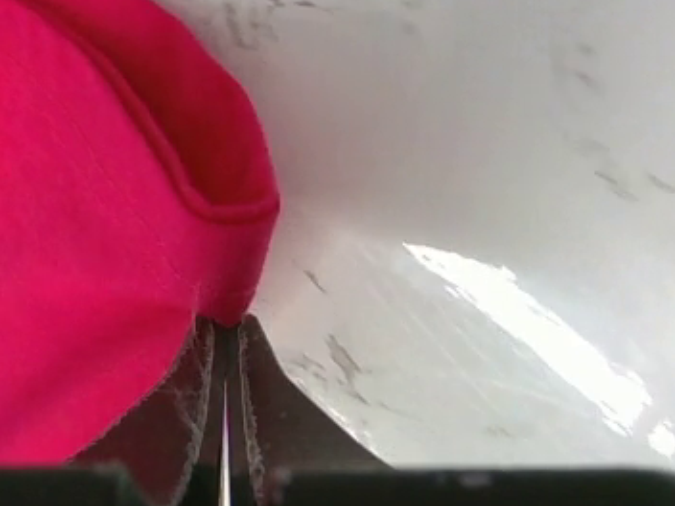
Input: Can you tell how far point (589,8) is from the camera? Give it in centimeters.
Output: 13.7 centimeters.
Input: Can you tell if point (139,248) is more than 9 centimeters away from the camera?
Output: Yep.
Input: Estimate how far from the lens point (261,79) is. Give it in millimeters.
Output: 164 millimeters.
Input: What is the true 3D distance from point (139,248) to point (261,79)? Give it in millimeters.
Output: 55 millimeters.
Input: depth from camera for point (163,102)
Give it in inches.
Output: 6.7 inches.
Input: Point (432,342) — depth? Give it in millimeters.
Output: 176 millimeters.
